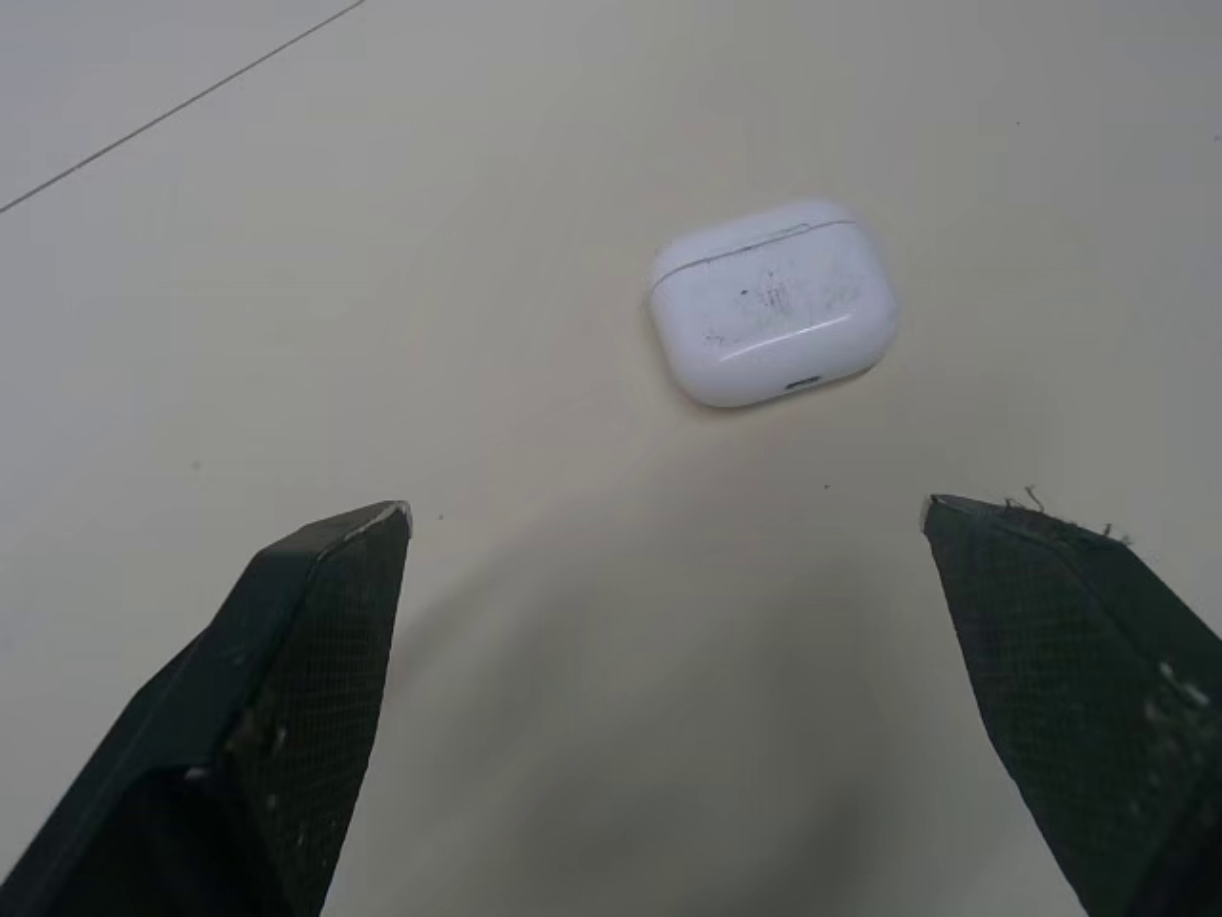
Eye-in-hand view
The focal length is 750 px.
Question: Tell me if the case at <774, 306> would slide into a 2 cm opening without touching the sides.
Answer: no

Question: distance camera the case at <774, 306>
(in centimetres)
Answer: 14.9 cm

